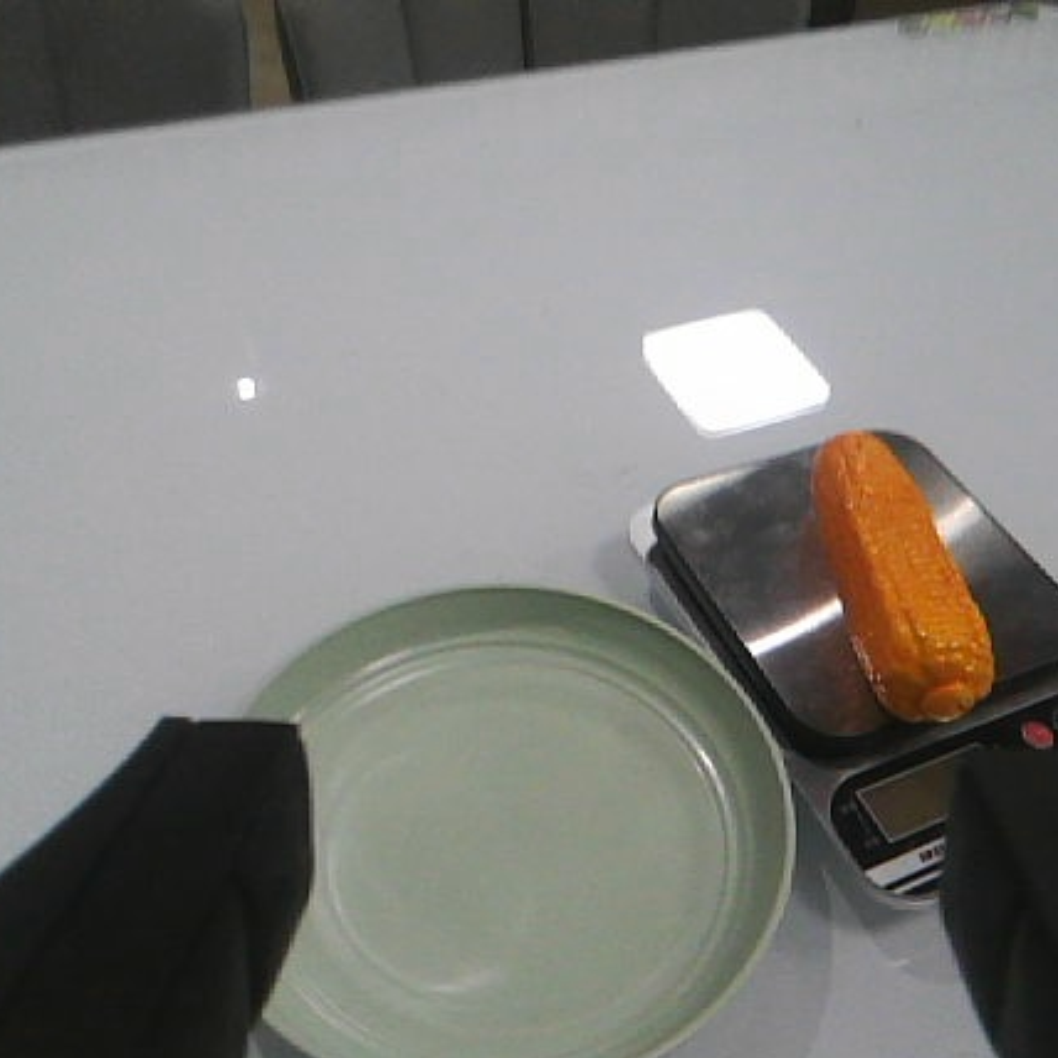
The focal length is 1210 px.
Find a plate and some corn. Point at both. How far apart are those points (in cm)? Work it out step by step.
Plate: pixel (552, 792), depth ~ 43.5 cm
Corn: pixel (915, 619), depth ~ 41.0 cm
Gap in the image plane ~ 14.0 cm
Depth gap = 43.5 - 41.0 = 2.5 cm
Straight-line distance = sqrt(gap in the image plane**2 + depth gap**2) = sqrt(14.0**2 + 2.5**2) = 14.2 cm
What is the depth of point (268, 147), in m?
0.76
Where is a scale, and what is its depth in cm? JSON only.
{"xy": [727, 545], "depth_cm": 48.3}
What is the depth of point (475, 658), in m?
0.47
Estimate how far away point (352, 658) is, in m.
0.46
